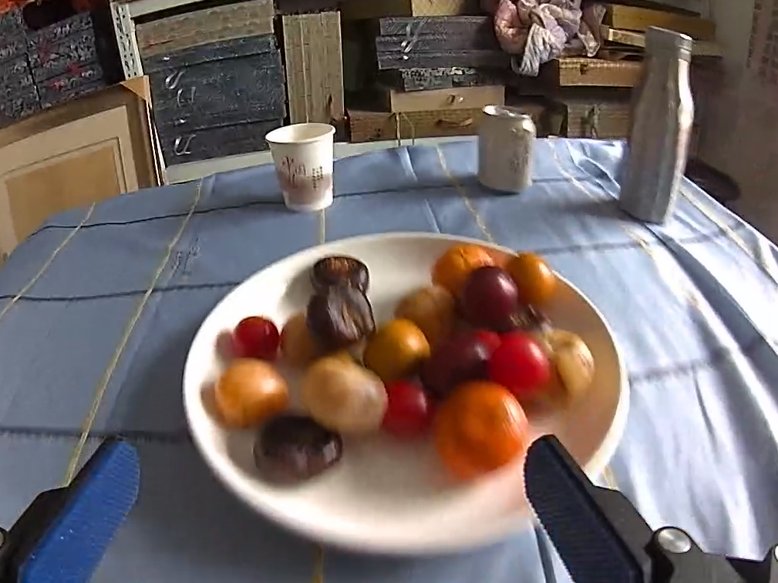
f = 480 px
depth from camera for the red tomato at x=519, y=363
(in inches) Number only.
8.5
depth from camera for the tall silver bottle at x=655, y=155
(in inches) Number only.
15.2
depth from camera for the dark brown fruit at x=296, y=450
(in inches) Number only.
8.6
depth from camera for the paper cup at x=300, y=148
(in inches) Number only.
17.8
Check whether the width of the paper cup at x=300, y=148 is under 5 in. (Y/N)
Y
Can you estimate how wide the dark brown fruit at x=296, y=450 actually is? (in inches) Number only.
1.7
